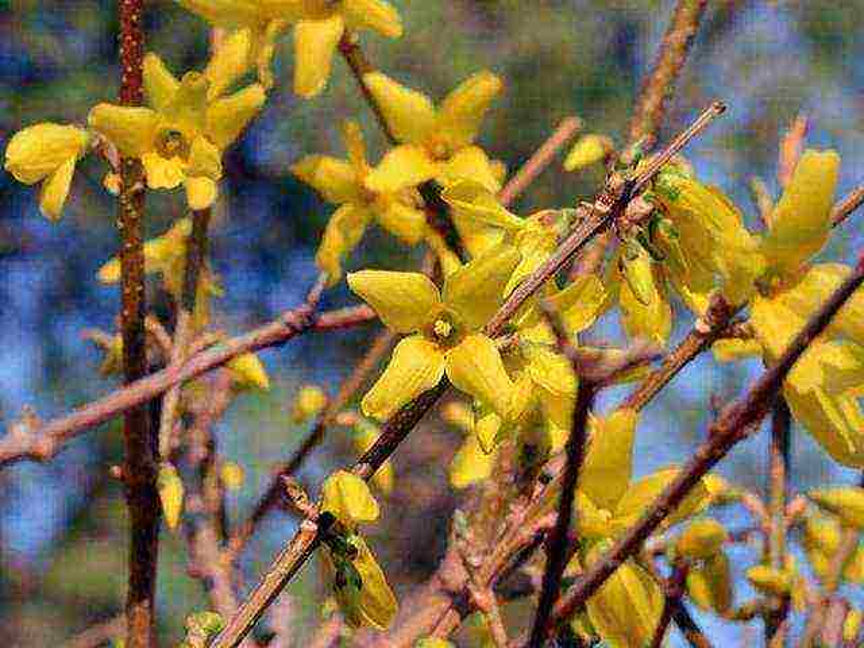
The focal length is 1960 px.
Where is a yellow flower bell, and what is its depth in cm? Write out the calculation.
Position in the image: (439, 332)
Edge pixels: (381, 419), (500, 249)
Apparent size = sqrt((500 - 381)**2 + (419 - 249)**2) = 208 px
Real size ~ 2.9 cm
Depth = focal length * real size / apparent size = 1960 * 2.9 / 208 = 27.3 cm
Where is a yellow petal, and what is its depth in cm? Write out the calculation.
Position in the image: (803, 212)
Edge pixels: (780, 272), (826, 151)
Apparent size = sqrt((826 - 780)**2 + (272 - 151)**2) = 129 px
Real size ~ 1.8 cm
Depth = focal length * real size / apparent size = 1960 * 1.8 / 129 = 27.3 cm
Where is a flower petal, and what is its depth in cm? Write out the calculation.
Position in the image: (398, 297)
Edge pixels: (348, 278), (438, 312)
Apparent size = sqrt((438 - 348)**2 + (312 - 278)**2) = 96 px
Real size ~ 1.4 cm
Depth = focal length * real size / apparent size = 1960 * 1.4 / 96 = 28.6 cm
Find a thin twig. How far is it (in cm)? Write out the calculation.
Position in the image: (540, 159)
Edge pixels: (501, 203), (578, 118)
Apparent size = sqrt((578 - 501)**2 + (203 - 118)**2) = 115 px
Real size ~ 2.3 cm
Depth = focal length * real size / apparent size = 1960 * 2.3 / 115 = 39.2 cm
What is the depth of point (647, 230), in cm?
28.3
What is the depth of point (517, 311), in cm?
28.0
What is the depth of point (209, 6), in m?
0.352
